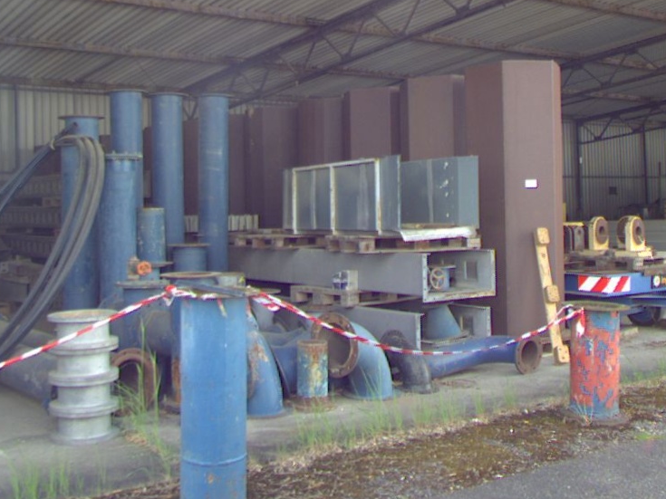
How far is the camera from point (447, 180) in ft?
26.4

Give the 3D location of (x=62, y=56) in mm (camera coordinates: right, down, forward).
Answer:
(-5382, -3679, 17315)

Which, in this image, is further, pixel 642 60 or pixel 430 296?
pixel 642 60

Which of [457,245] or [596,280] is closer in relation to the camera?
[457,245]

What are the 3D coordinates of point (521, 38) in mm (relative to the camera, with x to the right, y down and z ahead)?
(4048, -4380, 19456)

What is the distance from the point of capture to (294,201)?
29.7 feet

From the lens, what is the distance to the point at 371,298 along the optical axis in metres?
9.35

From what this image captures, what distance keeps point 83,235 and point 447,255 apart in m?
3.35

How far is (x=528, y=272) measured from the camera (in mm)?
8526

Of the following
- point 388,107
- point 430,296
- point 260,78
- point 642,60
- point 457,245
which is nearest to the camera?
point 430,296

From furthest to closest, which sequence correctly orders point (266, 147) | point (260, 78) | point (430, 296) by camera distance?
point (260, 78) > point (266, 147) > point (430, 296)

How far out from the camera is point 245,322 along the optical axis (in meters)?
7.77

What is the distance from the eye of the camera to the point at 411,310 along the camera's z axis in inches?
349

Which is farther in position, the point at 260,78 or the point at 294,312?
the point at 260,78

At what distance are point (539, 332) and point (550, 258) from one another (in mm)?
676

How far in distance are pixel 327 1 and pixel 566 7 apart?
4.94 meters

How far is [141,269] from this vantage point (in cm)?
818

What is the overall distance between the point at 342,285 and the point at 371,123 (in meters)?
2.44

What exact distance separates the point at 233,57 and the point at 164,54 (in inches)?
63.0

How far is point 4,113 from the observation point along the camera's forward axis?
1839cm

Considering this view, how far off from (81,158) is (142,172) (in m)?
1.42

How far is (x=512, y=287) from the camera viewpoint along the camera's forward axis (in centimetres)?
853

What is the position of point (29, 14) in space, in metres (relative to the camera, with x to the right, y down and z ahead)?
(-5.09, -3.77, 14.55)
